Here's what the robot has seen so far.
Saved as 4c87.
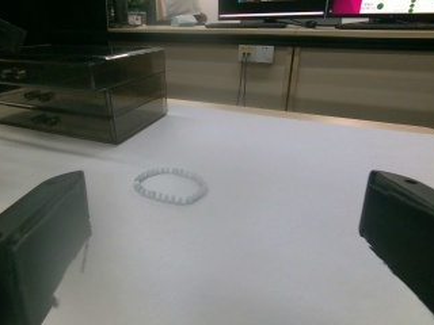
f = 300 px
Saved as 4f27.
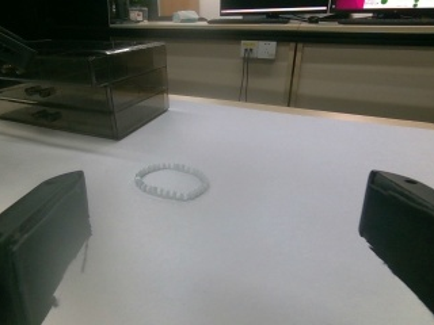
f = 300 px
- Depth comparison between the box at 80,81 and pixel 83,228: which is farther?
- The box at 80,81, it's more distant.
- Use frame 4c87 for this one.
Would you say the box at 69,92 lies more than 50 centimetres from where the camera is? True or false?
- false
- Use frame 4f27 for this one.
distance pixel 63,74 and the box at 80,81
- Estimated: 2.9 centimetres.
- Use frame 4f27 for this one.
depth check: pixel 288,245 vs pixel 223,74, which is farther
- My answer is pixel 223,74.
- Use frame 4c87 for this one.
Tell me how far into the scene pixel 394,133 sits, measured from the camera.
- I'd estimate 40.0 centimetres.
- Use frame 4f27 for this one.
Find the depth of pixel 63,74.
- The depth is 34.0 centimetres.
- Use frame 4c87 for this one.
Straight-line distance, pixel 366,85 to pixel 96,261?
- About 144.2 centimetres apart.
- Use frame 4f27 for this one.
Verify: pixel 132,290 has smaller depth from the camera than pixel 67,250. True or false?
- false
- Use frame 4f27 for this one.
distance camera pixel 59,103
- 36.3 centimetres.
